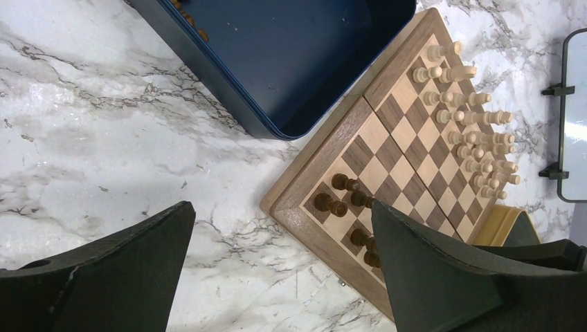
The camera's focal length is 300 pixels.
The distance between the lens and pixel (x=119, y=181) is twenty-two centimetres.
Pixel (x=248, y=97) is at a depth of twenty centimetres.
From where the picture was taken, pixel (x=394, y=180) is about thirty-three centimetres away.
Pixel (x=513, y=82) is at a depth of forty-seven centimetres.
